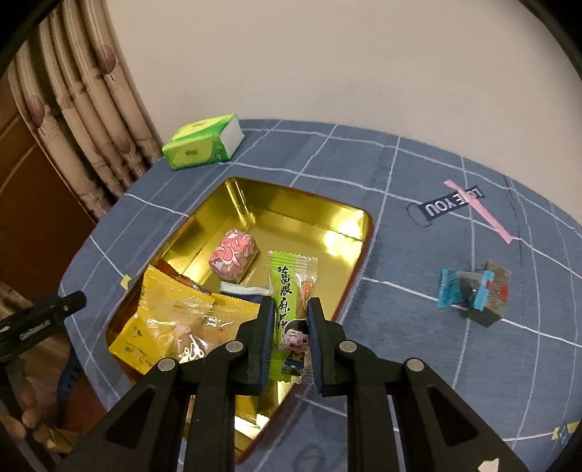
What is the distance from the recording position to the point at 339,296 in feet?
0.655

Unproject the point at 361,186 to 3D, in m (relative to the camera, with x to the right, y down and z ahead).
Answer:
(0.094, -0.080, 0.280)

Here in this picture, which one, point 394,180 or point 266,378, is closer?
point 266,378

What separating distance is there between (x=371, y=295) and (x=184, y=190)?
0.326 m

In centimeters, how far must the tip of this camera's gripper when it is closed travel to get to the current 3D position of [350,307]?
8.5

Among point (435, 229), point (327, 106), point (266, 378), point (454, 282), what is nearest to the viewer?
point (266, 378)

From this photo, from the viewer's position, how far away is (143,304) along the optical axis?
15.6 centimetres

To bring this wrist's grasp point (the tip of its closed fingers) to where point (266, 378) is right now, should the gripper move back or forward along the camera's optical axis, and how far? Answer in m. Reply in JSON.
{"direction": "back", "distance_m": 0.056}

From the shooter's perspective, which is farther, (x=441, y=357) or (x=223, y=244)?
(x=223, y=244)

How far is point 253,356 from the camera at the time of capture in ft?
0.247

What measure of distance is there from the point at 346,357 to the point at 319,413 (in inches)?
4.60

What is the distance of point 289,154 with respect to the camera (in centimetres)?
34.8

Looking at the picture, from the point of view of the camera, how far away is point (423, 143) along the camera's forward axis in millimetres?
328

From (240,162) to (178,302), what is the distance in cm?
26.7

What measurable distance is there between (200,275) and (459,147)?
46.2 cm

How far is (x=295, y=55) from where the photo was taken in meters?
0.311

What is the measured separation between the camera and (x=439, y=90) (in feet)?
0.786

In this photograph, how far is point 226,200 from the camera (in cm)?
26.3

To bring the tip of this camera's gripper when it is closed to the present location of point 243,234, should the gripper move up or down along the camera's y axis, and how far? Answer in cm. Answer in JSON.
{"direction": "up", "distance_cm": 4.9}

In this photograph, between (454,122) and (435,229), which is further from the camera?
(454,122)

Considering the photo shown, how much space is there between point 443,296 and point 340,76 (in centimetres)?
38.7

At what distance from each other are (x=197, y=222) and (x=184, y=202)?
0.111 m

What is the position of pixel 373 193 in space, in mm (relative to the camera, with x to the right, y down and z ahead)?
(107, -68, 270)

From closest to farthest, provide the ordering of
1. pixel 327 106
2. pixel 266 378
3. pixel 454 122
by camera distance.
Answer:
pixel 266 378
pixel 454 122
pixel 327 106

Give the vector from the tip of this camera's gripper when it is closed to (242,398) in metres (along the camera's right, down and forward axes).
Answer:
(-0.035, 0.071, 0.000)

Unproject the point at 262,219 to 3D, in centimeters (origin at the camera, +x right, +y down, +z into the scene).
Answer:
(-3.3, -3.2, 26.8)

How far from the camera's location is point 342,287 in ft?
0.669
